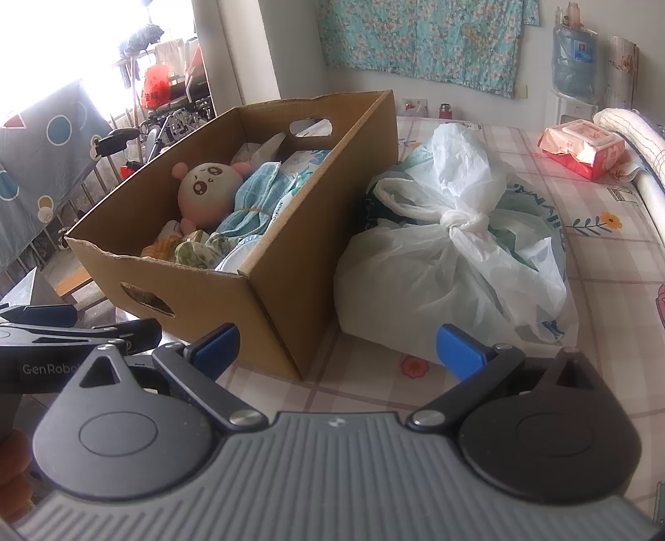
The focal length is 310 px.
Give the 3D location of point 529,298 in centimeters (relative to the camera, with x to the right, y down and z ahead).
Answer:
(12.1, 2.8, 16.5)

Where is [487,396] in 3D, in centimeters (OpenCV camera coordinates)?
(3.7, 3.5, 6.3)

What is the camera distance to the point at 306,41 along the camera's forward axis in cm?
163.1

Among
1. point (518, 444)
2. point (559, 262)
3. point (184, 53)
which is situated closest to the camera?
point (518, 444)

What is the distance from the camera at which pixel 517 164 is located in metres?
0.426

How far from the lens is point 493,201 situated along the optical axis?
19.4 centimetres

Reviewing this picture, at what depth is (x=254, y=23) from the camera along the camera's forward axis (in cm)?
130.1

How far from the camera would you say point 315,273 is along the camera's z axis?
0.219 metres

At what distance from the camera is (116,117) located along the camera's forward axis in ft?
6.458

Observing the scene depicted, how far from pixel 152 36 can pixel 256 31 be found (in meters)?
1.115

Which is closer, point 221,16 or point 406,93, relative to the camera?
point 221,16

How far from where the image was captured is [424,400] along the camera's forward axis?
7.80 inches

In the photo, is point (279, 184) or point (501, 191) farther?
point (279, 184)

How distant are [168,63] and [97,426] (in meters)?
3.066

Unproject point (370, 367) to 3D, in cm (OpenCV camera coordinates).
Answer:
(2.6, 8.6, 22.5)

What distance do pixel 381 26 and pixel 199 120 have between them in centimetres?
131.4

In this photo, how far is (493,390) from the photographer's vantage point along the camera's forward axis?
64 millimetres

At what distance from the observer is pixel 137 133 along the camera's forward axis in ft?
5.438

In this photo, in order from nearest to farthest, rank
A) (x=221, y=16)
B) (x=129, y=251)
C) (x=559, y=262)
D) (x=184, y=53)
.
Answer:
(x=559, y=262) → (x=129, y=251) → (x=221, y=16) → (x=184, y=53)

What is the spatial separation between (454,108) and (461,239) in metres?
1.933

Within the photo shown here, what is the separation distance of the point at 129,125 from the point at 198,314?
277.8cm

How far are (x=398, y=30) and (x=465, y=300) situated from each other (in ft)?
6.536
